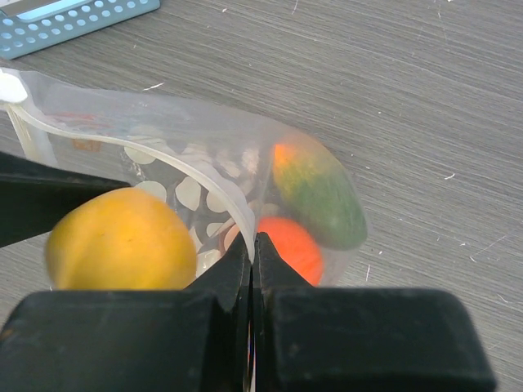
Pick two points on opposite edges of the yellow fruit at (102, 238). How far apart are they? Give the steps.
Physical size ≈ 5.8 cm
Opposite edges: (48, 238), (190, 238)
Size in the image = 190 - 48 = 142 px
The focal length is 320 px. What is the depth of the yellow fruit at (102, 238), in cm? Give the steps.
Depth = focal length * physical size / size in the image = 320 * 5.8 / 142 = 13.1 cm
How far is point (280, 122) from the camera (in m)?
0.354
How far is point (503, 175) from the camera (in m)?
0.340
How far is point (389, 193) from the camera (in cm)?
34.1
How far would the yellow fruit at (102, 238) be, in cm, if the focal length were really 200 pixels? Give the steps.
Depth = focal length * physical size / size in the image = 200 * 5.8 / 142 = 8.2 cm
